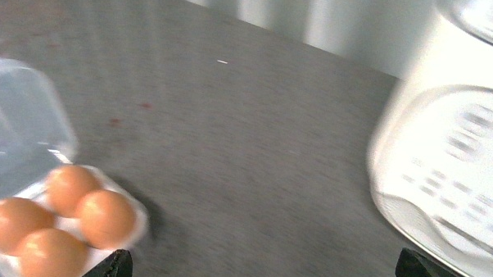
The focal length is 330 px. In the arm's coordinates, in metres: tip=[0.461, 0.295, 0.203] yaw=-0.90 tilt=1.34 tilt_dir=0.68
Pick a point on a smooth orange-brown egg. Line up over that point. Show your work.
Smooth orange-brown egg: pixel (53, 257)
Where the gripper would land: below the picture
Offset right in the picture ≈ -0.128 m
Offset up in the picture ≈ 0.064 m
Picture right, in the arm's axes = (cos(yaw), sin(yaw)) = (cos(-0.90), sin(-0.90)) = (0.622, -0.783)
Picture up, in the arm's axes = (-sin(yaw), cos(yaw)) = (0.783, 0.622)
Move = offset right × picture right + offset up × picture up = -0.128 × (0.622, -0.783) + 0.064 × (0.783, 0.622) = (-0.030, 0.140) m
Target = tip + move = (0.461, 0.295) + (-0.030, 0.140) = (0.431, 0.435) m
Length of the move = √((-0.030)² + 0.140²) = 0.143 m
Already lined up (within 0.02 m)? 0.143 ≥ 0.02, so no
